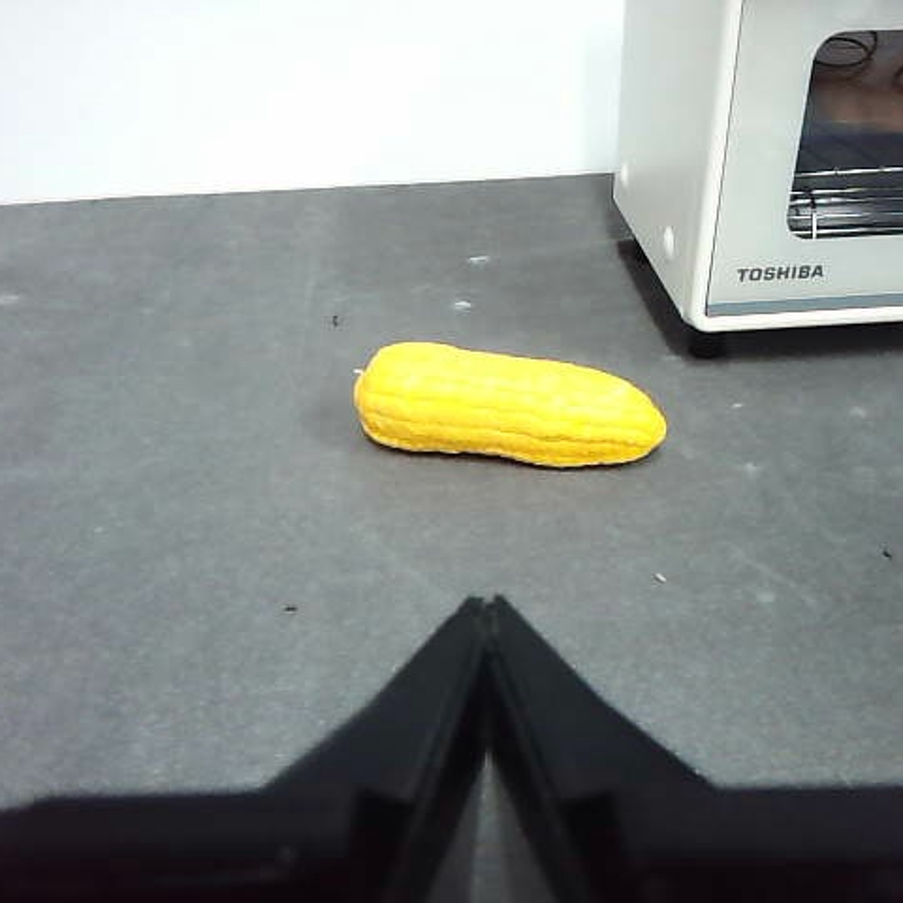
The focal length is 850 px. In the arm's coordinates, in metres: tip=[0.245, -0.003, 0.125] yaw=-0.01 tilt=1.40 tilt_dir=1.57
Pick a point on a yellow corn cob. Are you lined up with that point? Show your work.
Yellow corn cob: pixel (508, 403)
Where the gripper would land if lowered straight down: below the image
Error right in the image ≈ 0.007 m
Error up in the image ≈ 0.223 m
Image right, in the arm's axes = (cos(yaw), sin(yaw)) = (cos(-0.01), sin(-0.01)) = (1.000, -0.010)
Image up, in the arm's axes = (-sin(yaw), cos(yaw)) = (0.010, 1.000)
Move = error right · image right + error up · image up = 0.007 · (1.000, -0.010) + 0.223 · (0.010, 1.000) = (0.009, 0.223) m
Target = tip + move = (0.245, -0.003) + (0.009, 0.223) = (0.254, 0.220) m
Distance to move = √(0.009² + 0.223²) = 0.223 m
Lined up (within 0.02 m)? 0.223 ≥ 0.02, so no
